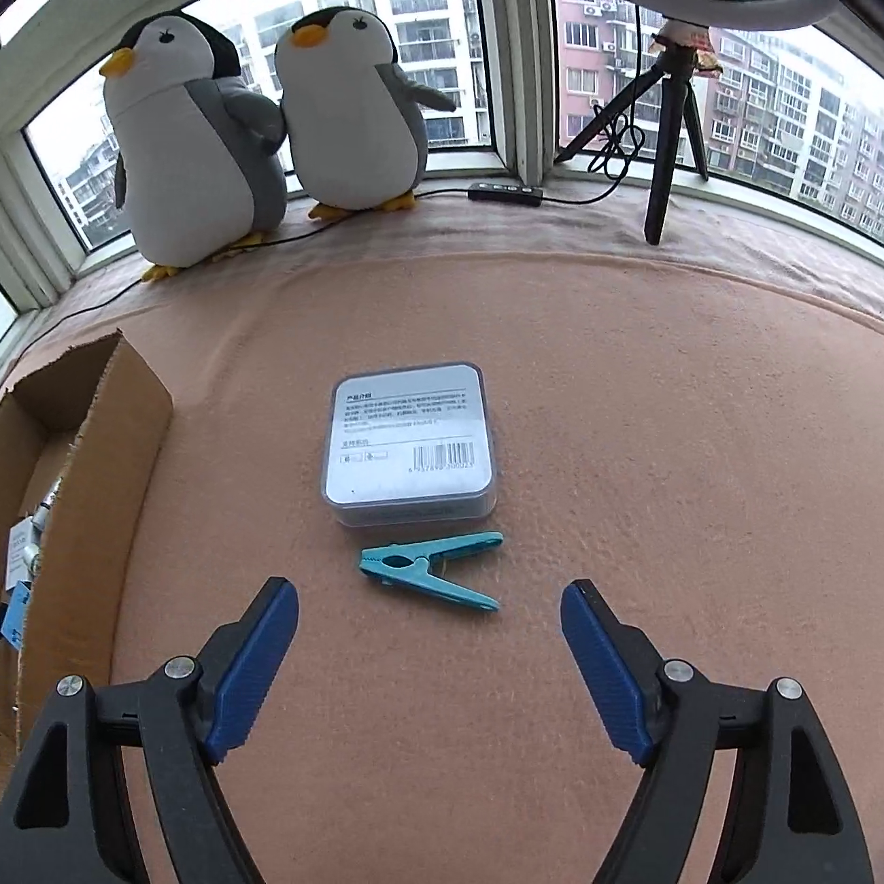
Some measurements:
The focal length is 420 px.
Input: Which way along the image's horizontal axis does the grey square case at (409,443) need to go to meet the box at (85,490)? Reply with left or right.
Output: left
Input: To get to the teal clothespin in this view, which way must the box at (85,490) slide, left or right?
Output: right
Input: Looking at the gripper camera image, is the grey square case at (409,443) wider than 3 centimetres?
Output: yes
